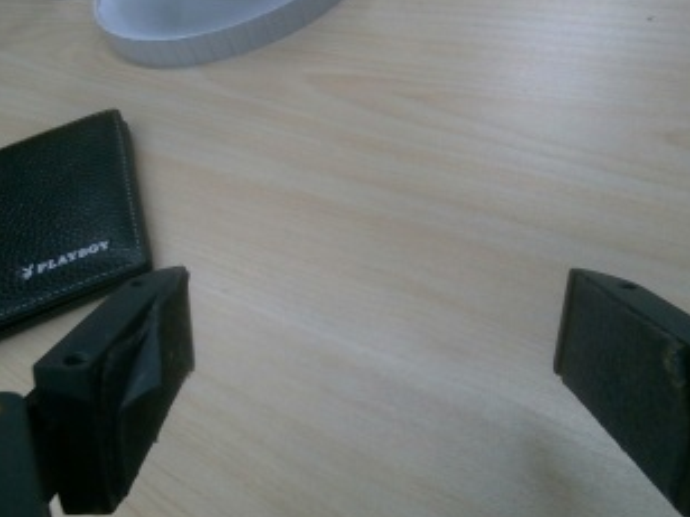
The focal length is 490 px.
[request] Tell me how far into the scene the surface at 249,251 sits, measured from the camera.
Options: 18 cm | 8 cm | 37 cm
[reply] 18 cm
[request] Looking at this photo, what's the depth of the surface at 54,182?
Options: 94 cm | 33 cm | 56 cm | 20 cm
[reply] 20 cm
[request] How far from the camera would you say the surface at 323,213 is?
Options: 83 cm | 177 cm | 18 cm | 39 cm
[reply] 18 cm
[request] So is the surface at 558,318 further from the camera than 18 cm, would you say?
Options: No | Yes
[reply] No
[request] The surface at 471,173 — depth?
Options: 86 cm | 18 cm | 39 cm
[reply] 18 cm
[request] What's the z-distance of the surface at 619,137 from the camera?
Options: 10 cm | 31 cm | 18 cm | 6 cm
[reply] 18 cm
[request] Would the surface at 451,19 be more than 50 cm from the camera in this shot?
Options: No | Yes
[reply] No
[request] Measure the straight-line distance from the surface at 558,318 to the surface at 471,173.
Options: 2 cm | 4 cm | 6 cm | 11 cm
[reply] 6 cm
